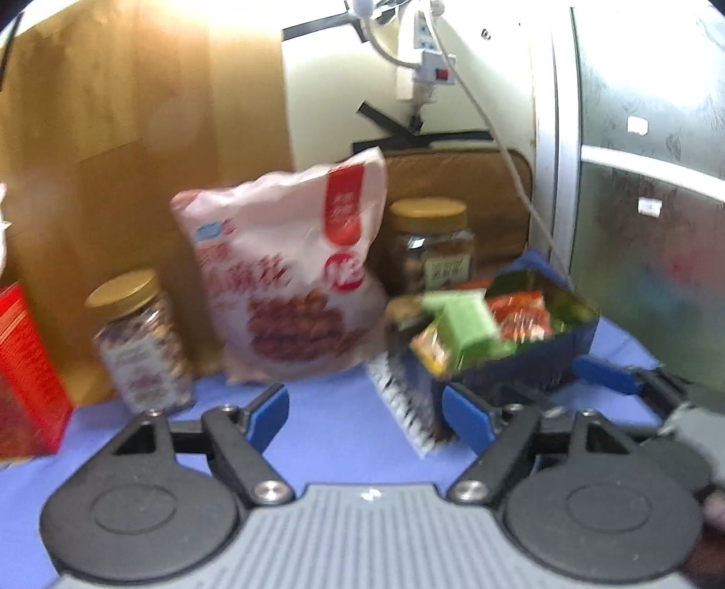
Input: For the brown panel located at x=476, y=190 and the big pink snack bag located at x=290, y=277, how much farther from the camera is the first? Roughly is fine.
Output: About 12 centimeters.
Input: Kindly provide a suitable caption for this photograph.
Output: Assorted snacks await a robotic gripper on a blue tabletop.
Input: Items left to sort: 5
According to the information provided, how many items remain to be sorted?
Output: There are 5 items left to sort.
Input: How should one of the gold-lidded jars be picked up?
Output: Grip its body firmly, keeping it upright.
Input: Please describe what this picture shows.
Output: A robotic gripper with dark, blue-tipped fingers is positioned before a blue-covered table holding a pink snack bag, two gold-lidded jars, a red item and a dark box of packets.
